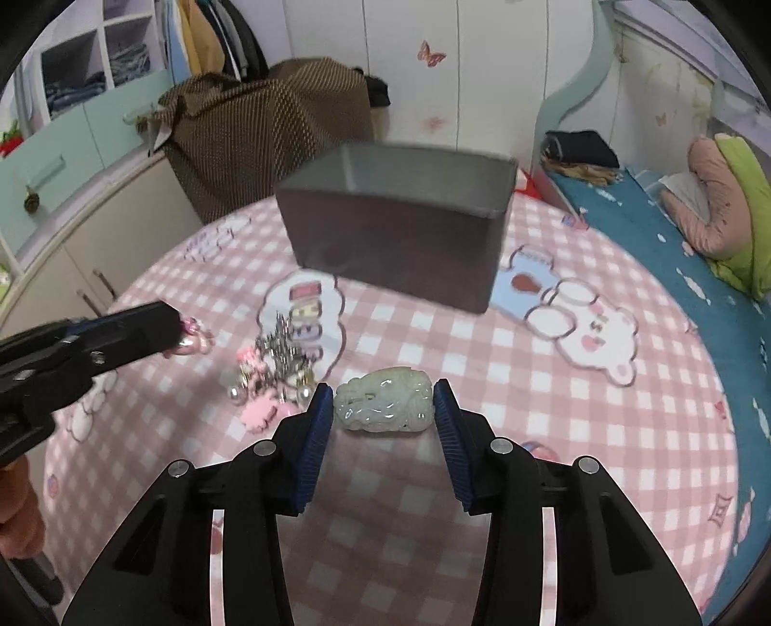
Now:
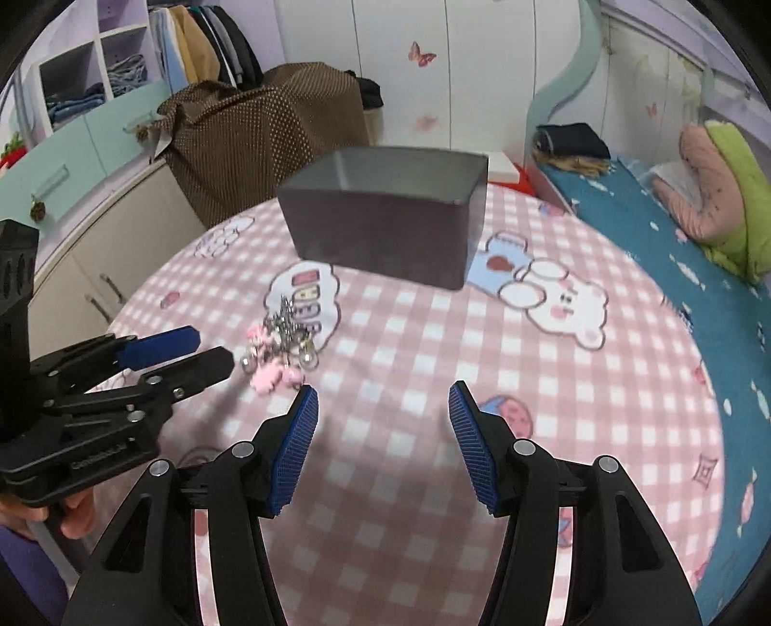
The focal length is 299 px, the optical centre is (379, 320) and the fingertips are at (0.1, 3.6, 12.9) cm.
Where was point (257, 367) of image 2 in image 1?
[248, 400]
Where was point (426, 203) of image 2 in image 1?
[446, 211]
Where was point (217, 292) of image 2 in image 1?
[205, 302]
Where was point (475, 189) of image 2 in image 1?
[510, 199]
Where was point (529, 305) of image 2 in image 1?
[559, 334]
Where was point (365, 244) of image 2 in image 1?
[374, 254]
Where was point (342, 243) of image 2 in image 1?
[348, 252]
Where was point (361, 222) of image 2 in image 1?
[373, 230]
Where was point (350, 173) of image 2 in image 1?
[358, 174]
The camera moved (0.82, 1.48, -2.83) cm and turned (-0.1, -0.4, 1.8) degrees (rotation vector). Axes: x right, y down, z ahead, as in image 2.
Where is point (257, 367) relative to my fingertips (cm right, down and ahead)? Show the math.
Same point in image 1: (248, 400)
Lens distortion: too large to triangulate
Depth: about 18.0 cm
Right of the camera: about -7.8 cm
Down from the camera: about 3.0 cm
Offset = (right, down, depth) - fingertips = (-7.8, 3.0, 18.0) - (0.1, 3.6, 12.9) = (-7.9, -0.6, 5.1) cm
Would closing now pinch that exact spot? no
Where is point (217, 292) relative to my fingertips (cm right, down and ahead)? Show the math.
Same point in image 1: (205, 302)
Lens distortion: too large to triangulate
Depth: about 23.8 cm
Right of the camera: about -14.5 cm
Down from the camera: about -2.5 cm
Offset = (right, down, depth) - fingertips = (-14.5, -2.5, 23.8) - (0.1, 3.6, 12.9) = (-14.6, -6.1, 10.9) cm
Would closing now pinch that exact spot? no
